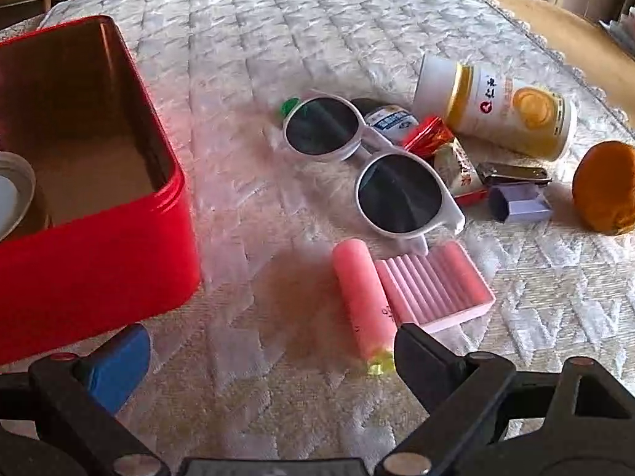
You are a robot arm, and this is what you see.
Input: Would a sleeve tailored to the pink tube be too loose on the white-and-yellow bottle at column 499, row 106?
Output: no
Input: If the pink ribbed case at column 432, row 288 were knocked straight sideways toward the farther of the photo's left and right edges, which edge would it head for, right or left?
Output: left
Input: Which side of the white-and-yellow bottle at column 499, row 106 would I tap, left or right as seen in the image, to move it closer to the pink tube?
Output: right
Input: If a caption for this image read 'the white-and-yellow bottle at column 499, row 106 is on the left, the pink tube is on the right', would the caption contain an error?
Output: yes
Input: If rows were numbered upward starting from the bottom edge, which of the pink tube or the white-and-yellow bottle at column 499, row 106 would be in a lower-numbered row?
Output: the pink tube
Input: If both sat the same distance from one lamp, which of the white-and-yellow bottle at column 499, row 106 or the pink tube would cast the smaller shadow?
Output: the pink tube
